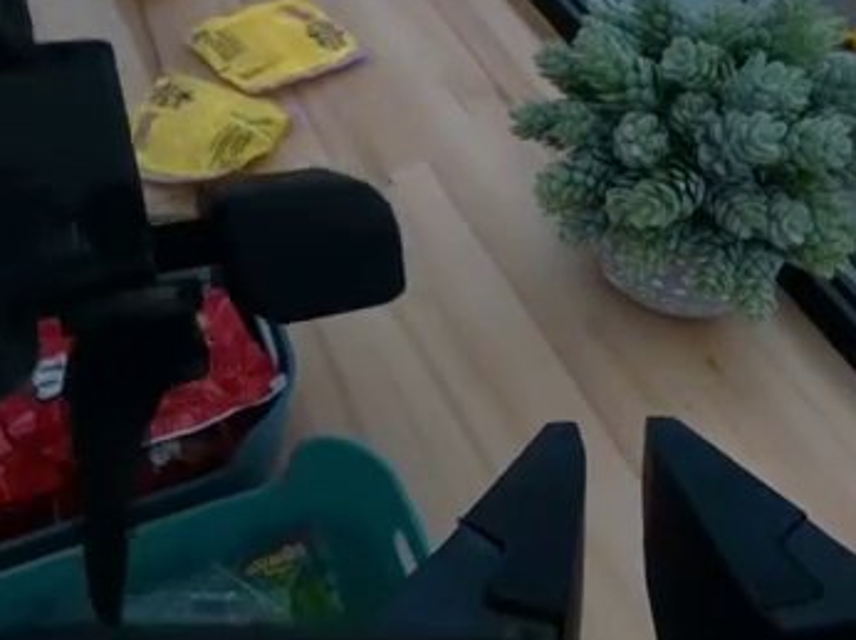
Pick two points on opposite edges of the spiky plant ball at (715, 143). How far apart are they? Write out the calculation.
Real size ≈ 14.5 cm
Opposite edges: (594, 8), (832, 272)
Size in the image = √((832 - 594)² + (272 - 8)²) = 355 px
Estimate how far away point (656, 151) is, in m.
0.291
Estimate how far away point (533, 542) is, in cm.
7.1
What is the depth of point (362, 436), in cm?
32.4
